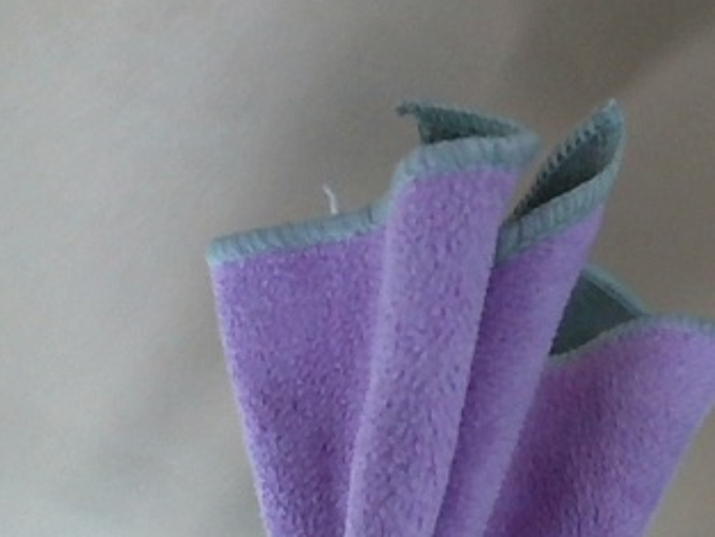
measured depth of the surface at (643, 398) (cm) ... 15.6
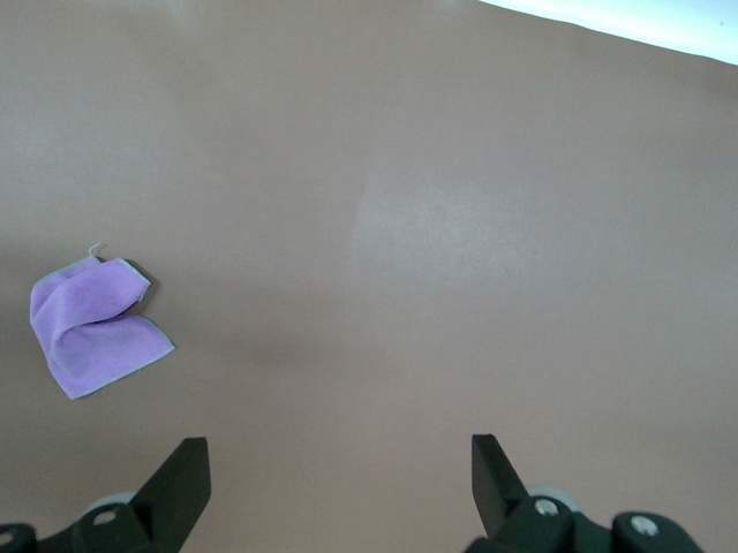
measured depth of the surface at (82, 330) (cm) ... 58.5
